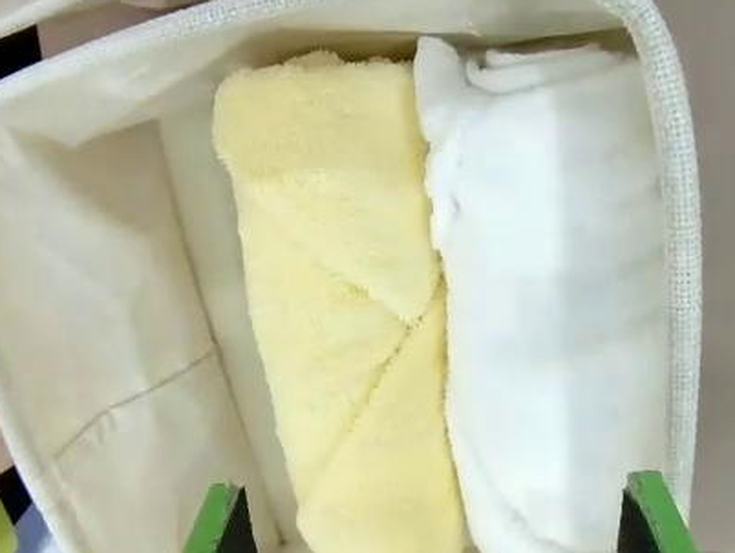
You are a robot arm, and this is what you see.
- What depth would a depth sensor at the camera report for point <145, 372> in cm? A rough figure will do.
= 29
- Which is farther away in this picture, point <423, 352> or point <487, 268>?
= point <423, 352>
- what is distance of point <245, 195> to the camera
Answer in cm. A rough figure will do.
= 22
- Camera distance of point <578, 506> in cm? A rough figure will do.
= 20
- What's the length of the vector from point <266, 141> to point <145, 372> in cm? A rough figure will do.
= 14
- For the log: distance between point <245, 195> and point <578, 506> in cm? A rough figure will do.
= 15
